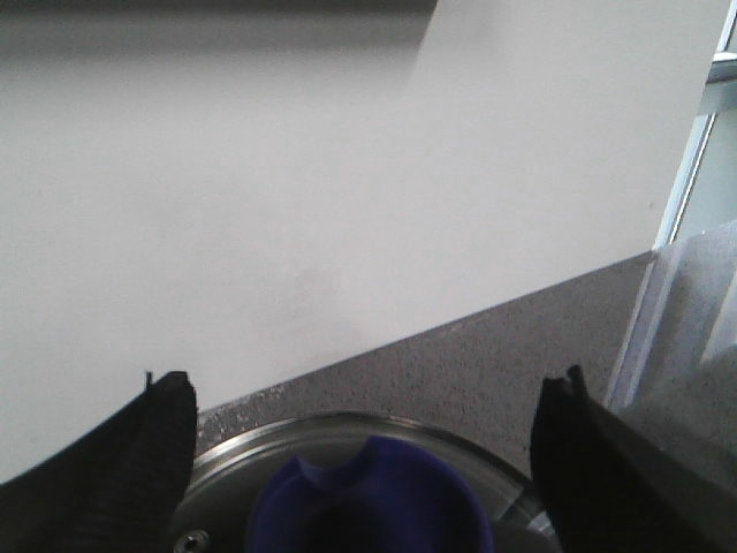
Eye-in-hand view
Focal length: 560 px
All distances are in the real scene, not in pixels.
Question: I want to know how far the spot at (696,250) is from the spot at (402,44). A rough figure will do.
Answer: 510 mm

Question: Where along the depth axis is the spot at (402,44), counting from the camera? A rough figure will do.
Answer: 404 mm

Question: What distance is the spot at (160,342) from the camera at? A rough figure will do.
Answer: 397 mm

